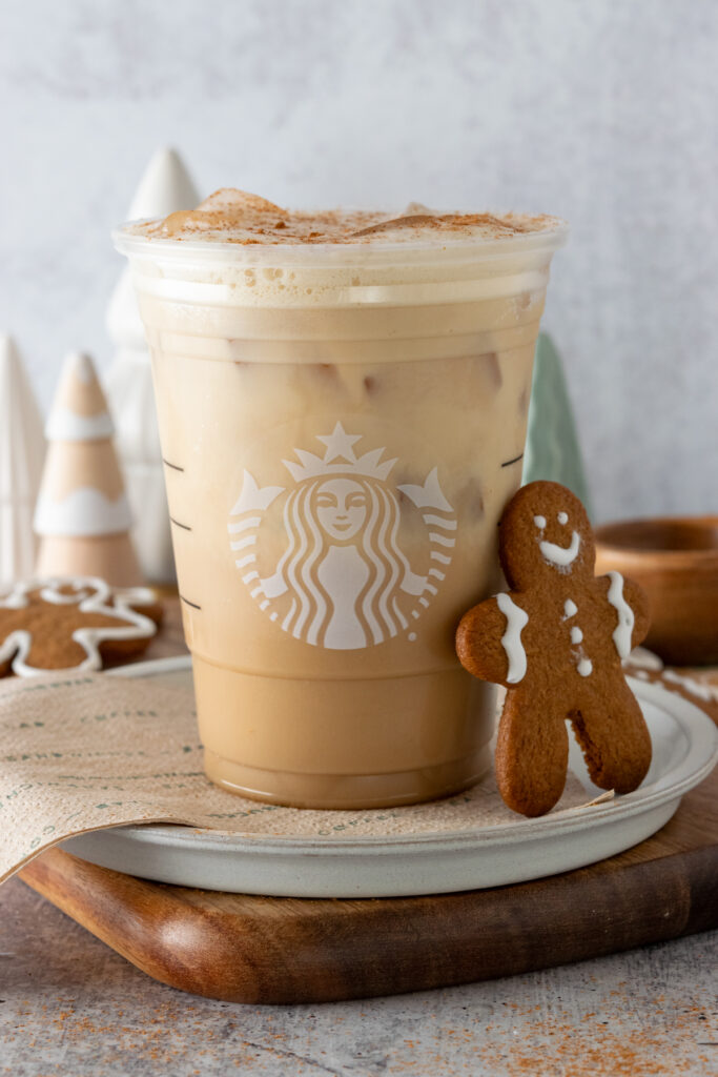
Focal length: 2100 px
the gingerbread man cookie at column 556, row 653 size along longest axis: 65 mm.
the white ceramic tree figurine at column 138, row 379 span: 135 mm.
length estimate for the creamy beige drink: 116 mm.
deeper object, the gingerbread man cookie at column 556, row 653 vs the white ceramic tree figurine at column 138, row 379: The white ceramic tree figurine.
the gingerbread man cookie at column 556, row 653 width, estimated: 36 mm.
